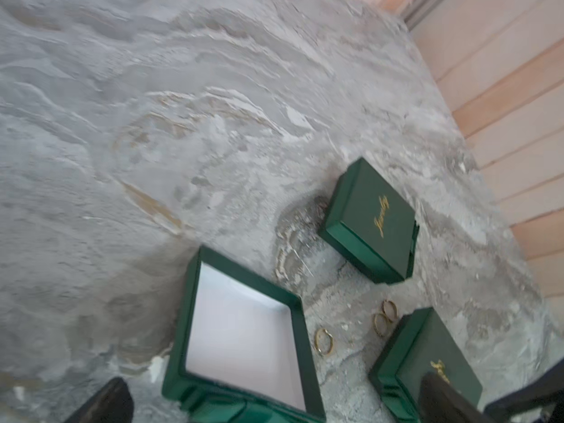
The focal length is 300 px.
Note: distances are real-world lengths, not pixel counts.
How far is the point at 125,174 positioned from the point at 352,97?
30.3 centimetres

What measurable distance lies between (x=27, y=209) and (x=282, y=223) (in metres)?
0.172

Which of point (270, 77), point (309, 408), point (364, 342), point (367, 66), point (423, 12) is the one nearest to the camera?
point (309, 408)

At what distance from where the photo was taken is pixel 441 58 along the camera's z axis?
0.622 meters

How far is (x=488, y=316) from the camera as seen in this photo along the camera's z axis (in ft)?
1.329

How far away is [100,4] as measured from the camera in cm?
23.6

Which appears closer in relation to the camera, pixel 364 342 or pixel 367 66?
pixel 364 342

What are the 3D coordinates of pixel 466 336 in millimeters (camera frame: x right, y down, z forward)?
(214, 137, 360)

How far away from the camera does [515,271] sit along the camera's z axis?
1.647ft

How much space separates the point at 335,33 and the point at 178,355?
0.439 m

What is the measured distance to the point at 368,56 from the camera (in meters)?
0.470

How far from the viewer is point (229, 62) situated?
0.295 m

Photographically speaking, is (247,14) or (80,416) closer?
(80,416)

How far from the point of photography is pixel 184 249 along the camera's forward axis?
20.6cm

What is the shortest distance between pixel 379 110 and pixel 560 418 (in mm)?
352

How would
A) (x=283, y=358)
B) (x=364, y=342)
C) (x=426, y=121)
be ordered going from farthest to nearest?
1. (x=426, y=121)
2. (x=364, y=342)
3. (x=283, y=358)

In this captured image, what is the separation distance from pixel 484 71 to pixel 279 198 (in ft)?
1.776

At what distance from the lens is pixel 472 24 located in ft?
1.894

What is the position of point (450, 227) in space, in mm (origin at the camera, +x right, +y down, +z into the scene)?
(232, 21, 429)

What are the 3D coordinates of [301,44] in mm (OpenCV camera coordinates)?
(22, -191, 377)

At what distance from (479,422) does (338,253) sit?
21.6 centimetres

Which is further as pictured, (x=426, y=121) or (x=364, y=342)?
(x=426, y=121)

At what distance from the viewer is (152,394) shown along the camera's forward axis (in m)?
0.167
